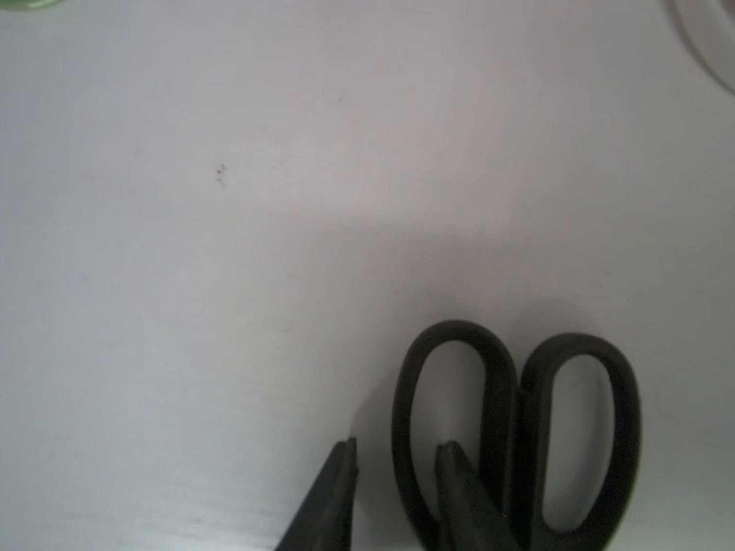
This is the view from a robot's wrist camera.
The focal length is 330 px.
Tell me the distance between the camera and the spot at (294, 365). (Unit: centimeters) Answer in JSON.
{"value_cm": 9.9}

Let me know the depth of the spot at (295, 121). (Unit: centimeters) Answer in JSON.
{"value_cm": 10.5}

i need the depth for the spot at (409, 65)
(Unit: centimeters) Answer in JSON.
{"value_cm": 10.6}

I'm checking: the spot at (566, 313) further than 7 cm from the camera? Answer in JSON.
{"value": true}

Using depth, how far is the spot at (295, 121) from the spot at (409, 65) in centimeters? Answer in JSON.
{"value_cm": 4.1}

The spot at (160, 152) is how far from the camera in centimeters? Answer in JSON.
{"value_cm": 10.4}

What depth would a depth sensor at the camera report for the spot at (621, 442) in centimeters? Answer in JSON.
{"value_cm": 8.9}

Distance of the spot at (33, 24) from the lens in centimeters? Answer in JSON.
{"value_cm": 10.9}

